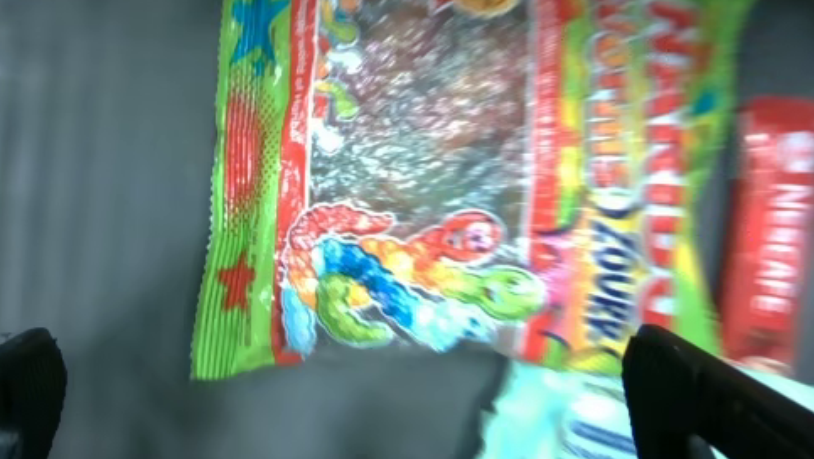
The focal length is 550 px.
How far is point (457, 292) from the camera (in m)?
0.16
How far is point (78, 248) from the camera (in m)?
0.19
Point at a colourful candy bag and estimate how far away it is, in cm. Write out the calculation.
Location: (474, 112)
Opposite edges: (218, 151), (691, 199)
Apparent size = sqrt((691 - 218)**2 + (199 - 151)**2) = 475 px
Real size ~ 15.0 cm
Depth = focal length * real size / apparent size = 550 * 15.0 / 475 = 17.4 cm
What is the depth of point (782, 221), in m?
0.19
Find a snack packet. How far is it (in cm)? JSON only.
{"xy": [786, 129], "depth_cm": 19.2}
